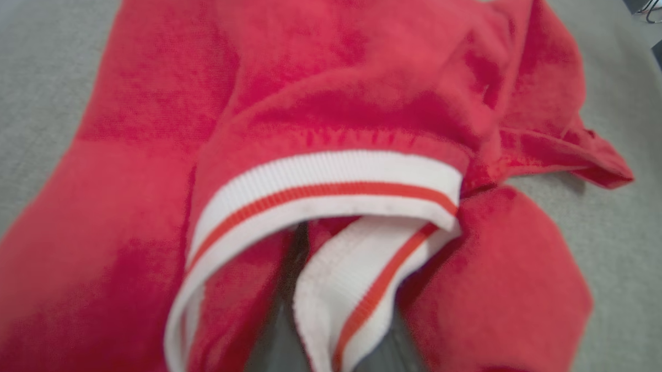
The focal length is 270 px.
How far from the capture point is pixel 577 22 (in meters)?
0.16

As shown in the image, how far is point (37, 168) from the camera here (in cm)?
10.6

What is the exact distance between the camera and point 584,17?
161 millimetres

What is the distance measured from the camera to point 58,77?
0.396 feet

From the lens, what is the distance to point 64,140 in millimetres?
111

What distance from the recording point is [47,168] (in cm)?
10.6

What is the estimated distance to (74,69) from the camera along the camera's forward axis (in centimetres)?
12.3

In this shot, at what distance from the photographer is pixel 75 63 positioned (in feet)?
0.41
